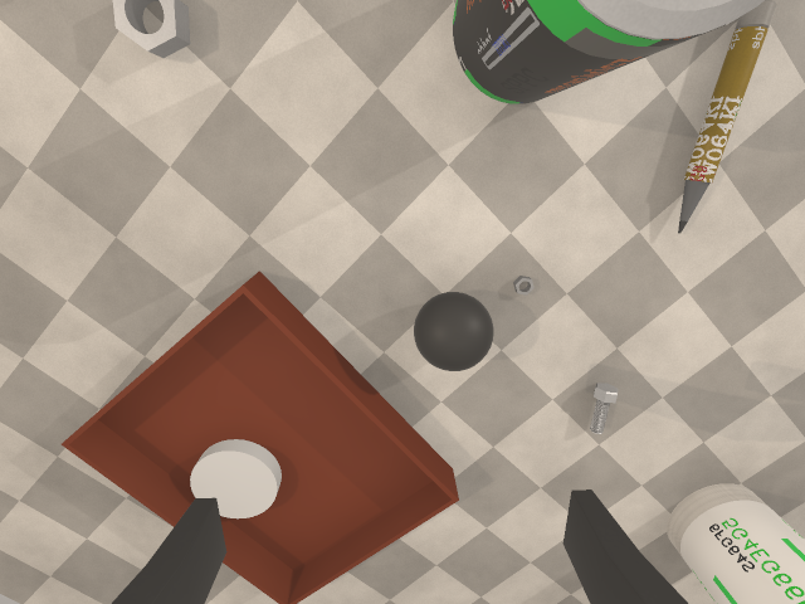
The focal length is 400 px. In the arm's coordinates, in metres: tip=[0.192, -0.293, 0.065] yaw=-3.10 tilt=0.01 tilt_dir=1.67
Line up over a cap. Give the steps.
Cap: at (237, 477)
Spot straight below the gripper: (393, 308)
Error right in the image ≈ -0.101 m
Error up in the image ≈ -0.107 m
Image right, in the arm's axes = (cos(yaw), sin(yaw)) = (cos(-3.10), sin(-3.10)) = (-0.999, -0.042)
Image up, in the arm's axes = (-sin(yaw), cos(yaw)) = (0.042, -0.999)
Move = error right × image right + error up × image up = -0.101 × (-0.999, -0.042) + (-0.107) × (0.042, -0.999) = (0.096, 0.111) m
New position = tip + move = (0.192, -0.293) + (0.096, 0.111) = (0.288, -0.182) m
Length of the move = √(0.096² + 0.111²) = 0.147 m
Lined up before the move (within 0.02 m)? 0.147 ≥ 0.02, so no
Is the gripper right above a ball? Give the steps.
Ball: at (453, 331)
Spot straight below the gripper: (393, 308)
Error right in the image ≈ 0.029 m
Error up in the image ≈ 0.003 m
Image right, in the arm's axes = (cos(yaw), sin(yaw)) = (cos(-3.10), sin(-3.10)) = (-0.999, -0.042)
Image up, in the arm's axes = (-sin(yaw), cos(yaw)) = (0.042, -0.999)
Move = error right × image right + error up × image up = 0.029 × (-0.999, -0.042) + 0.003 × (0.042, -0.999) = (-0.029, -0.004) m
New position = tip + move = (0.192, -0.293) + (-0.029, -0.004) = (0.163, -0.297) m
Length of the move = √((-0.029)² + (-0.004)²) = 0.029 m
Lined up (within 0.02 m)? 0.029 ≥ 0.02, so no
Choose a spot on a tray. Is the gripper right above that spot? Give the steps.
Tray: at (289, 418)
Spot straight below the gripper: (393, 308)
Error right in the image ≈ -0.066 m
Error up in the image ≈ -0.071 m
Image right, in the arm's axes = (cos(yaw), sin(yaw)) = (cos(-3.10), sin(-3.10)) = (-0.999, -0.042)
Image up, in the arm's axes = (-sin(yaw), cos(yaw)) = (0.042, -0.999)
Move = error right × image right + error up × image up = -0.066 × (-0.999, -0.042) + (-0.071) × (0.042, -0.999) = (0.063, 0.074) m
New position = tip + move = (0.192, -0.293) + (0.063, 0.074) = (0.255, -0.219) m
Length of the move = √(0.063² + 0.074²) = 0.097 m
Lined up (within 0.02 m)? 0.097 ≥ 0.02, so no
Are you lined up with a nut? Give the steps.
Nut: at (527, 288)
Spot straight below the gripper: (393, 308)
Error right in the image ≈ 0.078 m
Error up in the image ≈ 0.012 m
Image right, in the arm's axes = (cos(yaw), sin(yaw)) = (cos(-3.10), sin(-3.10)) = (-0.999, -0.042)
Image up, in the arm's axes = (-sin(yaw), cos(yaw)) = (0.042, -0.999)
Move = error right × image right + error up × image up = 0.078 × (-0.999, -0.042) + 0.012 × (0.042, -0.999) = (-0.077, -0.015) m
New position = tip + move = (0.192, -0.293) + (-0.077, -0.015) = (0.115, -0.308) m
Length of the move = √((-0.077)² + (-0.015)²) = 0.078 m
Lined up (within 0.02 m)? 0.078 ≥ 0.02, so no
